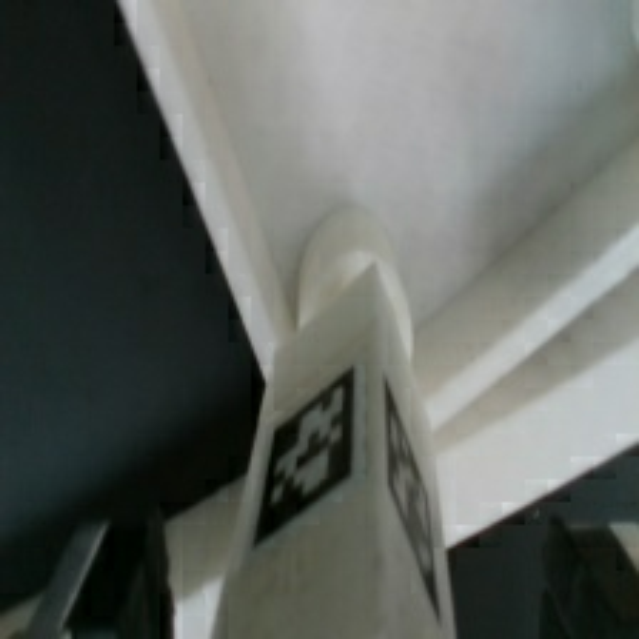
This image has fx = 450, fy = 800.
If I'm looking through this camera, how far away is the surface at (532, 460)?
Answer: 139 mm
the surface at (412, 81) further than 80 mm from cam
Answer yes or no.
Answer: yes
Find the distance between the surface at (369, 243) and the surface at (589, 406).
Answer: 71 mm
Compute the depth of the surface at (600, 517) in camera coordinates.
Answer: 181 mm
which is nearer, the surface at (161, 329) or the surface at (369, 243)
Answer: the surface at (369, 243)
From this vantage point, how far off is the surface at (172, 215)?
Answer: 147 mm
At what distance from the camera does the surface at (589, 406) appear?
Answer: 134 mm
